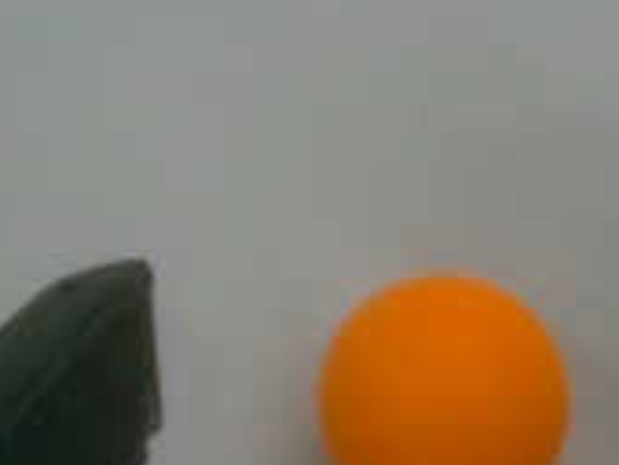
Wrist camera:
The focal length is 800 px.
Query: Of the spot at pixel (x=305, y=371) and the smooth orange ball at (x=445, y=400), which is a longer way from the camera?
(1) the smooth orange ball at (x=445, y=400) (2) the spot at pixel (x=305, y=371)
Result: (2)
Query: the camera and the spot at pixel (x=93, y=27) less than 30 cm apart?
(1) Yes (2) No
Result: (1)
Query: what depth is the spot at pixel (x=93, y=239) at
(1) 18 cm (2) 11 cm
Result: (1)
Query: Distance to the spot at pixel (x=188, y=89) exceeds distance to the spot at pixel (x=408, y=338) by how much?
(1) 5 cm (2) 8 cm (3) 3 cm
Result: (2)
Query: Can you tell how far the spot at pixel (x=558, y=404) is from the camera?
(1) 49 cm (2) 12 cm (3) 24 cm
Result: (2)
Query: Please report the distance between the lens and the spot at pixel (x=23, y=184).
(1) 19 cm (2) 32 cm (3) 11 cm
Result: (1)
Query: Now find how far the spot at pixel (x=305, y=371) is from the smooth orange ball at (x=445, y=400).
(1) 8 cm (2) 5 cm
Result: (2)
Query: Between the spot at pixel (x=93, y=27) and the spot at pixel (x=558, y=404), how far is it?
(1) 5 cm (2) 8 cm (3) 16 cm (4) 2 cm
Result: (3)
